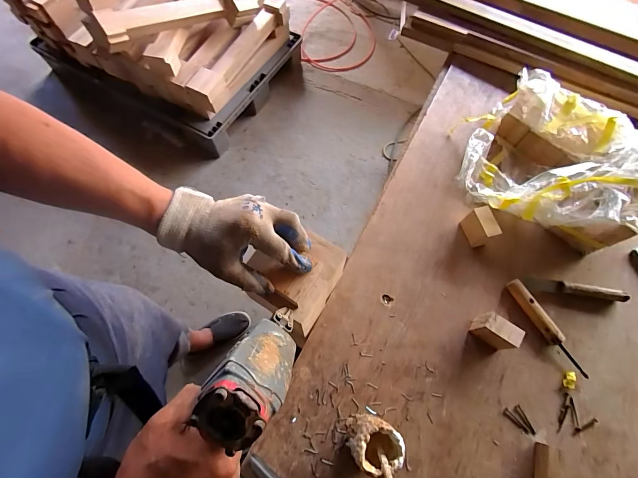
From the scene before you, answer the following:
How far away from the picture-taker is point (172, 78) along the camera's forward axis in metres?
1.292

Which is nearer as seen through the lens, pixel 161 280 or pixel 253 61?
pixel 161 280

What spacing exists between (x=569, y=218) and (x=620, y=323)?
8.42 inches

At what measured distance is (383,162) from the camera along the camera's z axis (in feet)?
5.052

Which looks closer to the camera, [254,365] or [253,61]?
[254,365]

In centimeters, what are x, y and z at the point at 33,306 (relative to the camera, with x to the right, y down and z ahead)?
(-22.4, 5.3, 25.4)

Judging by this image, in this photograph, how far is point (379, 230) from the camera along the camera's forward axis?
25.23 inches

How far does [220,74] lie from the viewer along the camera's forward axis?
51.95 inches

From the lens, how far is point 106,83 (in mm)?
1567

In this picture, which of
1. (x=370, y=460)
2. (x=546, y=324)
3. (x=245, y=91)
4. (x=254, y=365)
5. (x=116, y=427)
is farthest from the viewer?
(x=245, y=91)

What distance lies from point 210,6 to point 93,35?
49.0 centimetres

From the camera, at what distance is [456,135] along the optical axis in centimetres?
73.6

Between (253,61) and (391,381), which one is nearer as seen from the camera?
(391,381)

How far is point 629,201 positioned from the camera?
1.787 ft

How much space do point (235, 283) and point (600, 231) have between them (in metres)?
0.624

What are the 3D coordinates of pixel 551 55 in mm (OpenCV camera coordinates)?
(542, -428, 759)

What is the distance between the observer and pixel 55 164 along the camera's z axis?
0.318m

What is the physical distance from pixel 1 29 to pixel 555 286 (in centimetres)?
294.2

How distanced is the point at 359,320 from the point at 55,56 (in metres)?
2.000

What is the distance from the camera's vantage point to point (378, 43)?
1.846 metres

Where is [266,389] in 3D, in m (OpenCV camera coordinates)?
(-0.041, 0.117, 0.254)

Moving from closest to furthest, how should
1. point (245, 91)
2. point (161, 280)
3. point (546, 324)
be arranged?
point (546, 324)
point (161, 280)
point (245, 91)

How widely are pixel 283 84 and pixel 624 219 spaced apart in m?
1.599
